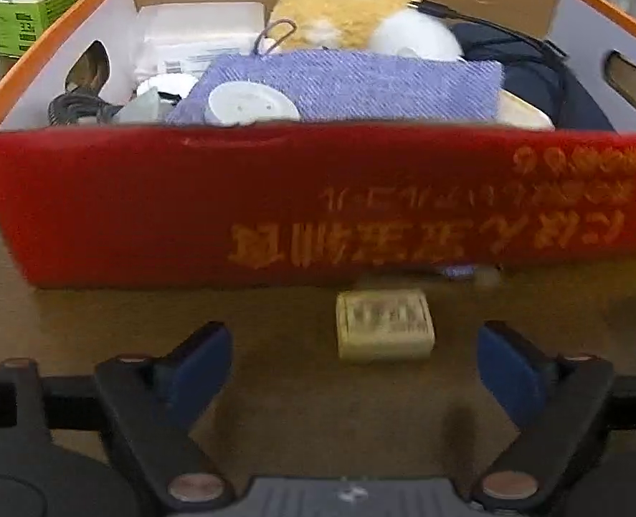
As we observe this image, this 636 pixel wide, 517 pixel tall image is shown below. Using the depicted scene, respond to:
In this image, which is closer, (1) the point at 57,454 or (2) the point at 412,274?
(1) the point at 57,454

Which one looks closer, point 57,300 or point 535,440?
point 535,440

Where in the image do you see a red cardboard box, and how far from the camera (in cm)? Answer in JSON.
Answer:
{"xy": [362, 207], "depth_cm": 17.2}

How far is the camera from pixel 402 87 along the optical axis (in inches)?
8.76

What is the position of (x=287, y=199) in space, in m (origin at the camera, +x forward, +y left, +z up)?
(0.167, 0.010, 0.018)

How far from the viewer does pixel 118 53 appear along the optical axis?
0.924 feet

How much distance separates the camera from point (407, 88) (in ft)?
0.729

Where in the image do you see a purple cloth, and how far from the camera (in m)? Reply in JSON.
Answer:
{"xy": [362, 85], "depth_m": 0.226}

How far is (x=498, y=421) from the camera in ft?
0.524

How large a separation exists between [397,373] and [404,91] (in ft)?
0.395

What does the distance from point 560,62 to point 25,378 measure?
0.323 meters

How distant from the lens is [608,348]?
0.590ft

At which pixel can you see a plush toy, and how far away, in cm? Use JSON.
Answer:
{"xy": [355, 10], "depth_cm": 29.0}

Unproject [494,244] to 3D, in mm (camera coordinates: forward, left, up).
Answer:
(191, -65, 5)

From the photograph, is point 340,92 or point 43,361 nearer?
point 43,361

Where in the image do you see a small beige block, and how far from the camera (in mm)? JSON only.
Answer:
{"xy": [385, 325], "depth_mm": 174}

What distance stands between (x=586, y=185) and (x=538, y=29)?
24.2 cm

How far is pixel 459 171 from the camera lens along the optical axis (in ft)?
0.535

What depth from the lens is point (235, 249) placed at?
0.182 meters

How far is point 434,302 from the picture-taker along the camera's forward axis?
19.6cm

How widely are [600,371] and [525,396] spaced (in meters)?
0.021
